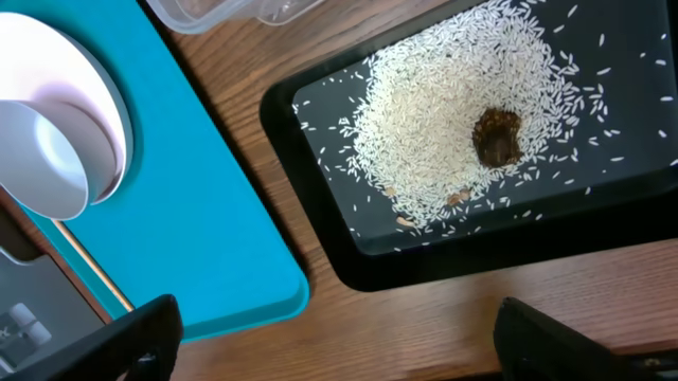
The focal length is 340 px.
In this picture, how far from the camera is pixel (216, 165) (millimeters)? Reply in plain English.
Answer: The distance between the lens and pixel (216, 165) is 330mm.
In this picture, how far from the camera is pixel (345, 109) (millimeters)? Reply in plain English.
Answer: The distance between the lens and pixel (345, 109) is 274mm.
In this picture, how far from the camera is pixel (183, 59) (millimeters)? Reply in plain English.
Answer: The distance between the lens and pixel (183, 59) is 296mm.
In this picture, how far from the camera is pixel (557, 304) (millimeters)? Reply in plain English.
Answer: The distance between the lens and pixel (557, 304) is 300mm.
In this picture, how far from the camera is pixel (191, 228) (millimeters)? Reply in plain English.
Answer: The distance between the lens and pixel (191, 228) is 372mm.
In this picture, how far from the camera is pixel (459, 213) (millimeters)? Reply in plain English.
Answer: The distance between the lens and pixel (459, 213) is 286mm.
